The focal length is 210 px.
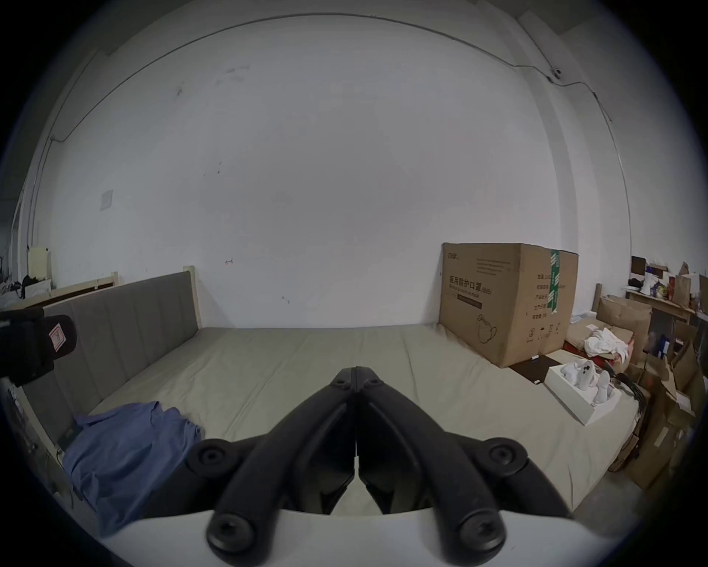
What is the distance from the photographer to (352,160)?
1031mm

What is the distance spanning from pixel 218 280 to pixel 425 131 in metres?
1.539

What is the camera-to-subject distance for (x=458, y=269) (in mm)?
1031

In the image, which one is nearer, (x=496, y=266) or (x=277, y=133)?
(x=496, y=266)

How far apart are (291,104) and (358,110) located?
41.4cm

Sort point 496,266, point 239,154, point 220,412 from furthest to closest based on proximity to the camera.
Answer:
1. point 239,154
2. point 496,266
3. point 220,412

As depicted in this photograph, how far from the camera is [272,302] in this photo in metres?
1.120

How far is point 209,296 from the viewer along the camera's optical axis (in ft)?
3.507

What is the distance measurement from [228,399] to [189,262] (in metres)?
0.940

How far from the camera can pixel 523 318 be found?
640mm

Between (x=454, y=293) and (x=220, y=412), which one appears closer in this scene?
(x=220, y=412)

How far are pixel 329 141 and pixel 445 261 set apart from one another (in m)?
0.971

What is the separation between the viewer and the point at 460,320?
3.287 feet

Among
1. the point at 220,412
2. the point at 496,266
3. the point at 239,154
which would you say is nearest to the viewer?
the point at 220,412

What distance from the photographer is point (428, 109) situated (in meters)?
0.999

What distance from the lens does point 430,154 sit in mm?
1059

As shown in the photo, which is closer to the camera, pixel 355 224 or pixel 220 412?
pixel 220 412

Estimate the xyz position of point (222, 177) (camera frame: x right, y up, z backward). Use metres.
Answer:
(-0.763, 0.622, -0.965)

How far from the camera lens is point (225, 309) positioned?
1.094 m

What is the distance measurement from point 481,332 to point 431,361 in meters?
0.285

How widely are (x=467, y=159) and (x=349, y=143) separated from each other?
2.495 feet

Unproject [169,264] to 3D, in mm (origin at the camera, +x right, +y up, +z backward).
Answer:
(-1185, 122, -999)

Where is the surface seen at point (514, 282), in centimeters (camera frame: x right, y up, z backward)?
(59.8, 0.5, -63.3)
